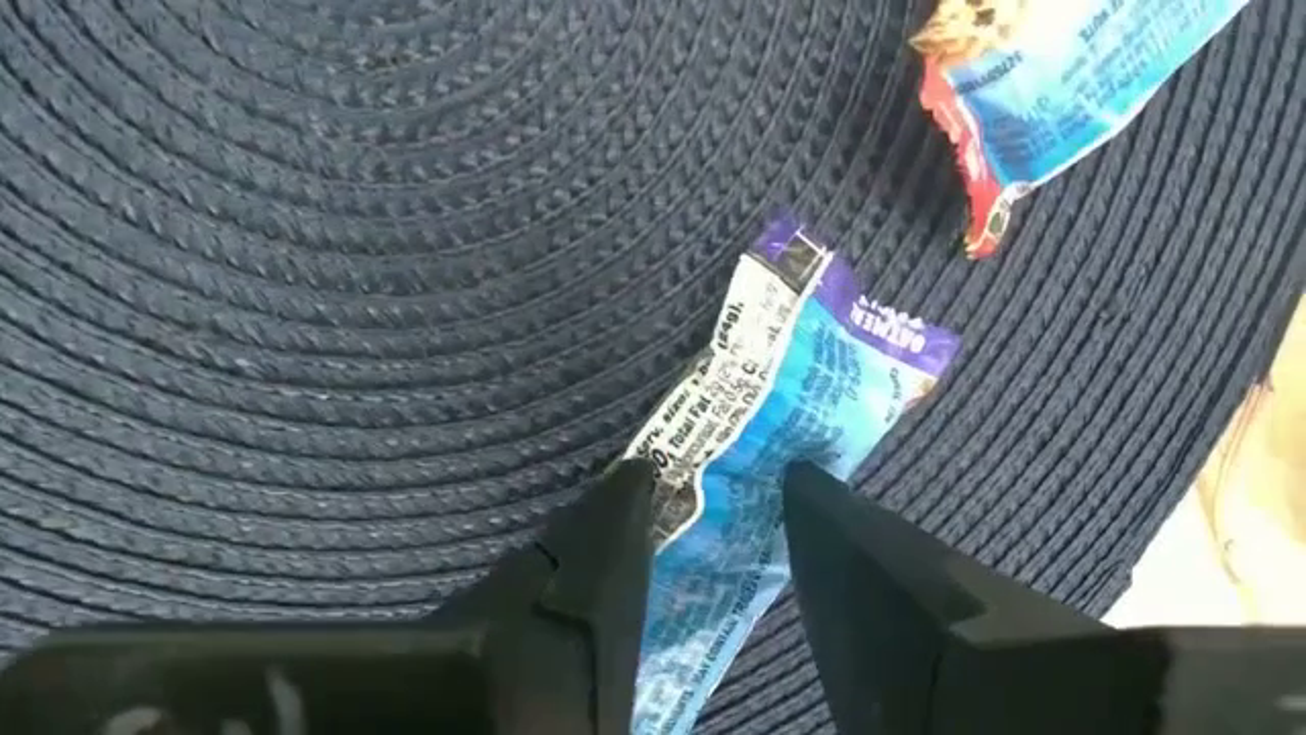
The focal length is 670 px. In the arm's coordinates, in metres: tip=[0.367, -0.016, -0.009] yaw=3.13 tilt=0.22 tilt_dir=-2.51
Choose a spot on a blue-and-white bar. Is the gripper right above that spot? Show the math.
Blue-and-white bar: pixel (786, 437)
Spot straight below the gripper: (719, 485)
Offset right in the picture ≈ 0.010 m
Offset up in the picture ≈ 0.009 m
Picture right, in the arm's axes = (cos(yaw), sin(yaw)) = (cos(3.13), sin(3.13)) = (-1.000, 0.012)
Picture up, in the arm's axes = (-sin(yaw), cos(yaw)) = (-0.012, -1.000)
Move = offset right × picture right + offset up × picture up = 0.010 × (-1.000, 0.012) + 0.009 × (-0.012, -1.000) = (-0.010, -0.009) m
Target = tip + move = (0.367, -0.016) + (-0.010, -0.009) = (0.357, -0.025) m
Length of the move = √((-0.010)² + (-0.009)²) = 0.013 m
Lined up (within 0.02 m)? 0.013 < 0.02, so yes
